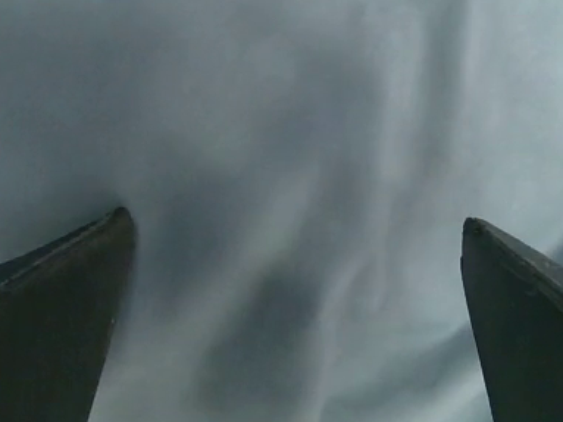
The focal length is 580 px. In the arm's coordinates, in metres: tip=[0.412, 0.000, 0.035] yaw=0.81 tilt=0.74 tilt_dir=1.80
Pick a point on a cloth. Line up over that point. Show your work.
Cloth: pixel (313, 37)
Going straight down, the gripper lands at: (262, 199)
Offset right in the image ~ 0.016 m
Offset up in the image ~ 0.046 m
Image right, in the arm's axes = (cos(yaw), sin(yaw)) = (cos(0.81), sin(0.81)) = (0.689, 0.724)
Image up, in the arm's axes = (-sin(yaw), cos(yaw)) = (-0.724, 0.689)
Move = offset right * image right + offset up * image up = 0.016 * (0.689, 0.724) + 0.046 * (-0.724, 0.689) = (-0.022, 0.043) m
New position = tip + move = (0.412, 0.000) + (-0.022, 0.043) = (0.390, 0.043) m
Length of the move = sqrt((-0.022)**2 + 0.043**2) = 0.048 m
Lined up before moving (within 0.02 m)? 0.048 >= 0.02, so no
